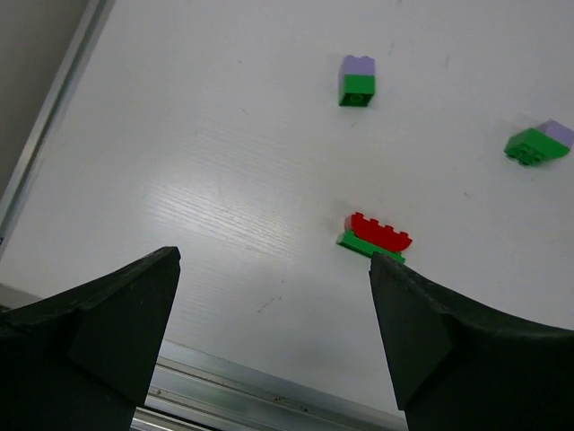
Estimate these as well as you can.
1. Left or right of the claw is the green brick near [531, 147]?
Right
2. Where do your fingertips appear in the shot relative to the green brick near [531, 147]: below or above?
Below
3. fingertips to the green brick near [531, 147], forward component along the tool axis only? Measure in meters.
0.20 meters
